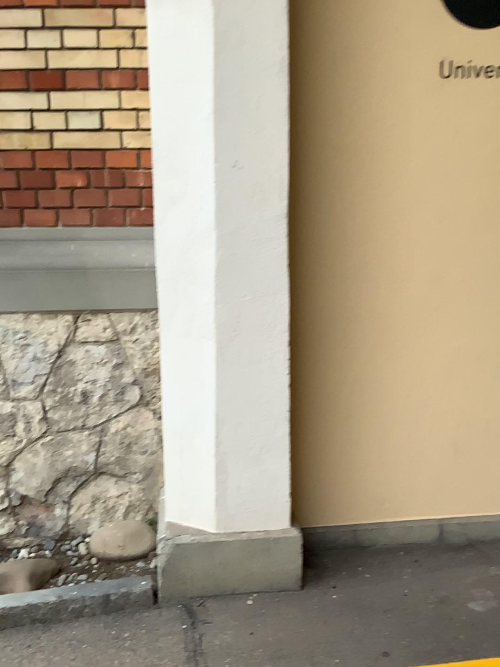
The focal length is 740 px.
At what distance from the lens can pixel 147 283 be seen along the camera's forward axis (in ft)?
9.19

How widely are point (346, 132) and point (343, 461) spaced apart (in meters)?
1.21

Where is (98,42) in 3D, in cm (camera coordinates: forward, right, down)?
(267, -55, -106)

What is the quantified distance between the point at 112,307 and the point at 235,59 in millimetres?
1029

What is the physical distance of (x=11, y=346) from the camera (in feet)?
9.15

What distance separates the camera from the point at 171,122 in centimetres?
236

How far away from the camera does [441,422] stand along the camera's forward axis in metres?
2.84

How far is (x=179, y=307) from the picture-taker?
2472mm

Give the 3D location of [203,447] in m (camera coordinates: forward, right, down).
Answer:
(2.50, -0.16, 0.38)

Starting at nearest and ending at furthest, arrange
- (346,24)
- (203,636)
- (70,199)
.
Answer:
(203,636) < (346,24) < (70,199)

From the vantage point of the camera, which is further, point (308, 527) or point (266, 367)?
point (308, 527)

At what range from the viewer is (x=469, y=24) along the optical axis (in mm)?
2541

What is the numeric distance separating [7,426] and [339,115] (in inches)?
66.7

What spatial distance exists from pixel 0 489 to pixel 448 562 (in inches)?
67.9

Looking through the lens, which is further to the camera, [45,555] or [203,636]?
[45,555]

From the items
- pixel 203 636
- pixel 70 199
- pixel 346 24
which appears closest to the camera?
pixel 203 636

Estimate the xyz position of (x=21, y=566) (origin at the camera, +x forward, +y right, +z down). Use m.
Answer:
(2.73, -0.84, 0.85)

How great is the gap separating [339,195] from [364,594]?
1387 mm

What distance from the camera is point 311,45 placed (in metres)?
2.51

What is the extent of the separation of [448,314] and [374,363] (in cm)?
33

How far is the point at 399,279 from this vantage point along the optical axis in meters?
2.71

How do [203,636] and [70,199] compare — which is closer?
[203,636]

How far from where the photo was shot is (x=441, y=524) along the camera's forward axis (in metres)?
2.91
